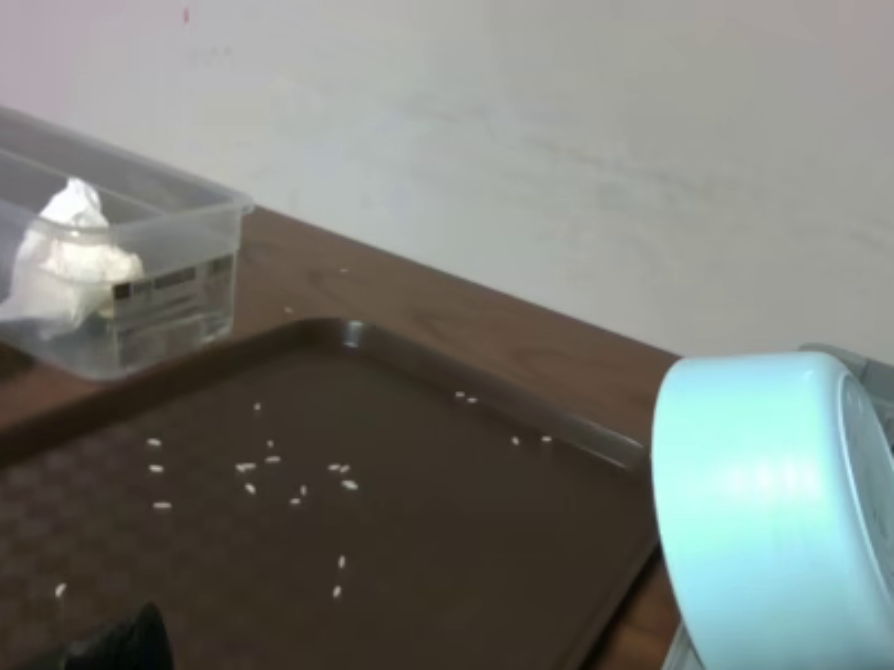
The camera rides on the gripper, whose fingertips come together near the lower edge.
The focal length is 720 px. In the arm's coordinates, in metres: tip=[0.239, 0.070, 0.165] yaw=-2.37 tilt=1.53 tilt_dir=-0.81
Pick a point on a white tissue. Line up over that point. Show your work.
White tissue: at (67, 274)
Where the gripper would land: below the picture
Error right in the picture: about -0.248 m
Error up in the picture: about 0.304 m
Picture right, in the arm's axes = (cos(yaw), sin(yaw)) = (cos(-2.37), sin(-2.37)) = (-0.717, -0.697)
Picture up, in the arm's axes = (-sin(yaw), cos(yaw)) = (0.697, -0.717)
Move = error right * picture right + error up * picture up = -0.248 * (-0.717, -0.697) + 0.304 * (0.697, -0.717) = (0.390, -0.045) m
Target = tip + move = (0.239, 0.070) + (0.390, -0.045) = (0.629, 0.025) m
Length of the move = sqrt(0.390^2 + (-0.045)^2) = 0.393 m
Lined up before moving (within 0.02 m)? 0.393 >= 0.02, so no
